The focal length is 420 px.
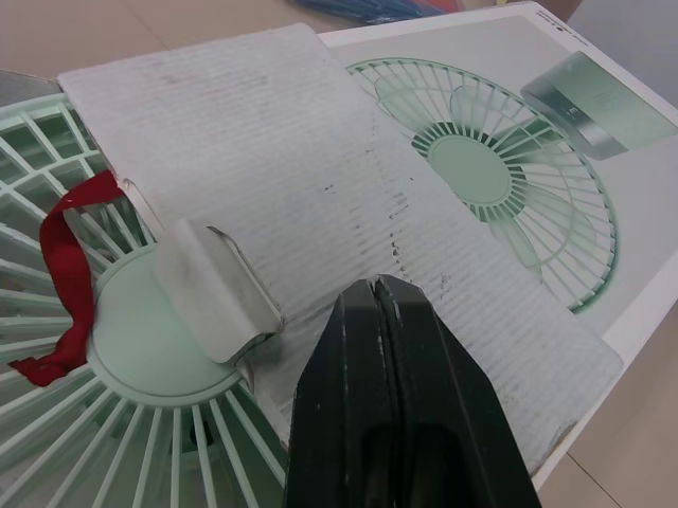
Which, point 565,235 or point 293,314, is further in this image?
point 565,235

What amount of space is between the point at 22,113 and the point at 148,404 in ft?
0.27

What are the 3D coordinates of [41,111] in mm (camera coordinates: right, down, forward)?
(-78, -38, 107)

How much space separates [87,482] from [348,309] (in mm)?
63

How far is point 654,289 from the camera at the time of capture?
129 mm

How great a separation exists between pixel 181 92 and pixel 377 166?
0.06 meters

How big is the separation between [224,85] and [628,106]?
18.0cm

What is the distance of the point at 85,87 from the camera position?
4.22 inches

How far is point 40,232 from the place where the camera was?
0.10m

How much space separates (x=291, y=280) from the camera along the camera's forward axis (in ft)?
0.33

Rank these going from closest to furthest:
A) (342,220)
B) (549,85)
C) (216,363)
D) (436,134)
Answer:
(216,363), (342,220), (436,134), (549,85)

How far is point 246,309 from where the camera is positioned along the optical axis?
0.291ft

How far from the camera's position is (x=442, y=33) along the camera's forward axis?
0.17 meters

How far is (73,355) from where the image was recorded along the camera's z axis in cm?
9.0

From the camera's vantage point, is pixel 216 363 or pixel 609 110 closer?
pixel 216 363

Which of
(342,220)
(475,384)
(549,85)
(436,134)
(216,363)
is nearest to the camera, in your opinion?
(475,384)

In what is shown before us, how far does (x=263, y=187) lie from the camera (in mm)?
108

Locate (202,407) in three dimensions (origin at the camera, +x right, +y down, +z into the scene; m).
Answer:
(-0.030, 0.032, 0.090)

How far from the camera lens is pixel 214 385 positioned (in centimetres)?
9.1

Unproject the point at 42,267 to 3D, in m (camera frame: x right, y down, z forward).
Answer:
(-0.073, 0.002, 0.101)

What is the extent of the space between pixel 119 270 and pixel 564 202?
13.6 centimetres

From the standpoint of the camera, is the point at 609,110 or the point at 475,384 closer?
the point at 475,384

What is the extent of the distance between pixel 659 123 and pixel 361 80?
14.6 cm
